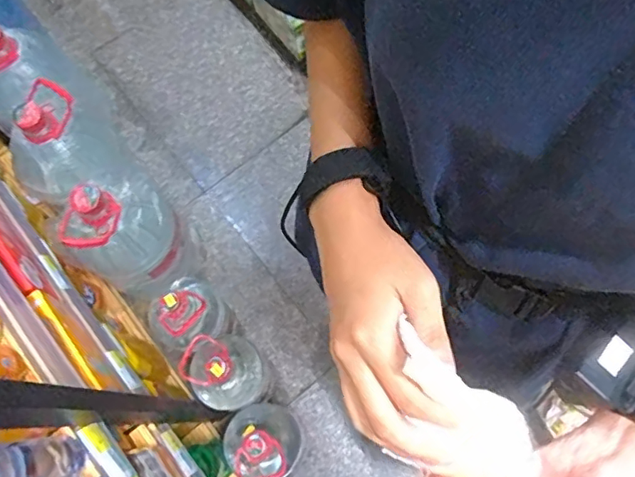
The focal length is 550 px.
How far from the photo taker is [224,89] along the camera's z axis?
158.2 cm

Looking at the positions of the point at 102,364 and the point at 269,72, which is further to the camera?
the point at 269,72

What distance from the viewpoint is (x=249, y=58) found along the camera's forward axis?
1609 mm

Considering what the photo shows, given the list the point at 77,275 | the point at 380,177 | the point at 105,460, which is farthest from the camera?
the point at 77,275

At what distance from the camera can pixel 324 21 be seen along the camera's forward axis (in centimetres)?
37.5

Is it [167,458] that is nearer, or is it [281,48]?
[167,458]

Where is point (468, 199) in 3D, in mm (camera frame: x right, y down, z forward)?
(95, -24, 342)

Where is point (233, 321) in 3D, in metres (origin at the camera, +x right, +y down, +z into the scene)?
(-0.206, 0.204, 1.344)

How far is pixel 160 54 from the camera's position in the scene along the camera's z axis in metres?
1.621

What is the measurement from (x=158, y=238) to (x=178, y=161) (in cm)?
40.2

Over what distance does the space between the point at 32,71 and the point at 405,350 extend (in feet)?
4.262

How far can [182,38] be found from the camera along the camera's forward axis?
1.627m

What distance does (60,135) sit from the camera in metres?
1.157

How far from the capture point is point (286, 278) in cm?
141.0

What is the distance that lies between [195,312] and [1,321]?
45.3 centimetres

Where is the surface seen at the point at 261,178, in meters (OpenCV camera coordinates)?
(-0.153, -0.163, 1.497)

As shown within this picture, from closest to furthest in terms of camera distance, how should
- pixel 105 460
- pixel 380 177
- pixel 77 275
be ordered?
pixel 380 177 < pixel 105 460 < pixel 77 275

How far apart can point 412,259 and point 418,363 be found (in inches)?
2.40

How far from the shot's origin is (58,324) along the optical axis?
82.8 cm

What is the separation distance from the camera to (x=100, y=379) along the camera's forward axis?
31.97 inches

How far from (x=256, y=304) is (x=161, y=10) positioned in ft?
3.153

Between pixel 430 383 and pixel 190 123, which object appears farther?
pixel 190 123

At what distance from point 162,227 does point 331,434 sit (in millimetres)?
615
